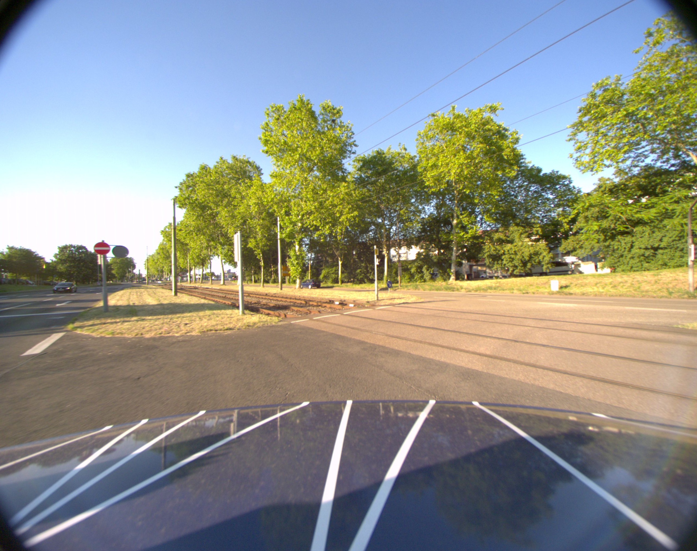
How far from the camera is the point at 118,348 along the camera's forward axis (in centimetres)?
612

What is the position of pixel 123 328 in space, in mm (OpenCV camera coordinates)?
(-7402, 1642, 8002)

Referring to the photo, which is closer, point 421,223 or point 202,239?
point 421,223

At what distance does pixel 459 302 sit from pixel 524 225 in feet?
74.6

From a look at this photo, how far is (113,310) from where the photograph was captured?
12.7 metres

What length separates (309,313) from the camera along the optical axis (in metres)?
11.4

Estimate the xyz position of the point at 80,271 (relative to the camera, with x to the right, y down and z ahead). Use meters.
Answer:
(-84.75, -2.21, 77.02)

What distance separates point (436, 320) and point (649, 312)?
9.41 m

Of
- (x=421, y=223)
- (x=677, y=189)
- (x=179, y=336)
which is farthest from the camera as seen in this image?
(x=421, y=223)

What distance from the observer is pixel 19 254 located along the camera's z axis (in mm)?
54681

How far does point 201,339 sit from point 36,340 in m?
5.35

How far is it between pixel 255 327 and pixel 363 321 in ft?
12.0

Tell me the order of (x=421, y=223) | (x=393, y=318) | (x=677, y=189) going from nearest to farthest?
(x=393, y=318)
(x=677, y=189)
(x=421, y=223)

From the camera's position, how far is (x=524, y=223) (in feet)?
101

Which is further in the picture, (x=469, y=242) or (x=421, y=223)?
(x=421, y=223)

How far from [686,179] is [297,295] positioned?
1258 inches

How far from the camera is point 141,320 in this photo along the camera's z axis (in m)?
9.49

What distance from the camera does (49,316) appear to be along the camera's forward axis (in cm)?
1215

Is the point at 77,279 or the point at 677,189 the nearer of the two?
the point at 677,189

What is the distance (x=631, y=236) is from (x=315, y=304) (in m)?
30.0

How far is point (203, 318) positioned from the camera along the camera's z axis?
942 cm

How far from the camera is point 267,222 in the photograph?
1236 inches

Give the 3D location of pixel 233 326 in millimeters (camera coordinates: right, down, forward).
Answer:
(-3807, 1580, 7984)
